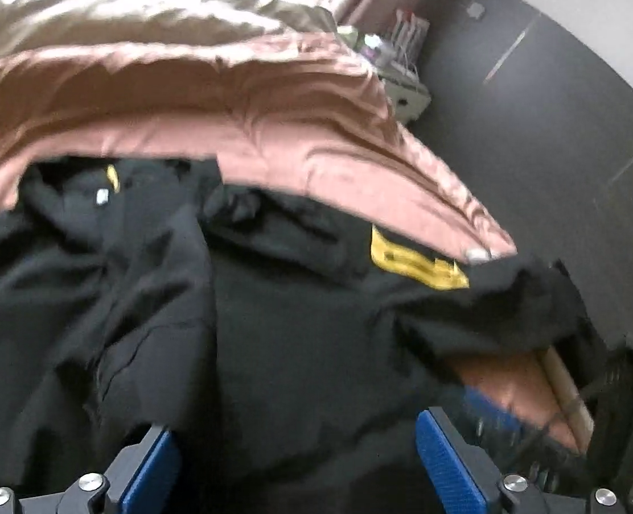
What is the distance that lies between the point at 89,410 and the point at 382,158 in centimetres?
61.1

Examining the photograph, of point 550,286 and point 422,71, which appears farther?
point 422,71

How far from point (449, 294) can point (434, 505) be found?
258 mm

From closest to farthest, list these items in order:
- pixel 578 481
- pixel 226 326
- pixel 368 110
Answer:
pixel 578 481 → pixel 226 326 → pixel 368 110

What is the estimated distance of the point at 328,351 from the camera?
0.312 metres

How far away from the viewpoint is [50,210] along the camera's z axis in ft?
0.858

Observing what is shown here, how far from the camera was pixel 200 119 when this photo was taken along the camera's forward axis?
0.495 meters

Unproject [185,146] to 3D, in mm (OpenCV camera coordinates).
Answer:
(-174, -157, 439)

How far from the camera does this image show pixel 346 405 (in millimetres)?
281

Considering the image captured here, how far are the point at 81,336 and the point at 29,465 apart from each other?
10.9 cm

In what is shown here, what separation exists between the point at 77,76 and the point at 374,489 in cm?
61.6

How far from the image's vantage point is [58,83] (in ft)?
1.159

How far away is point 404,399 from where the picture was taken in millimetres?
308

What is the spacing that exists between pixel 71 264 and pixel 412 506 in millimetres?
365

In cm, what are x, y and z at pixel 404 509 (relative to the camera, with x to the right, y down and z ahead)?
(7.7, 20.5, 22.8)

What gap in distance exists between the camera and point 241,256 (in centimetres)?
34.1

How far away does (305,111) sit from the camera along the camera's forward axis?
61.3 cm

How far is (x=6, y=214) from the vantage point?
0.246 m

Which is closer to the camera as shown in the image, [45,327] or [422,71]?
[45,327]

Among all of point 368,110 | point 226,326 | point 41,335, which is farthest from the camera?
point 368,110

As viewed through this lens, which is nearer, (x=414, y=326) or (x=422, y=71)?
(x=414, y=326)

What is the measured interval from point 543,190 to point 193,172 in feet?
4.687

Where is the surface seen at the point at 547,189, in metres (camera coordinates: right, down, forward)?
(0.977, -0.331, 1.242)
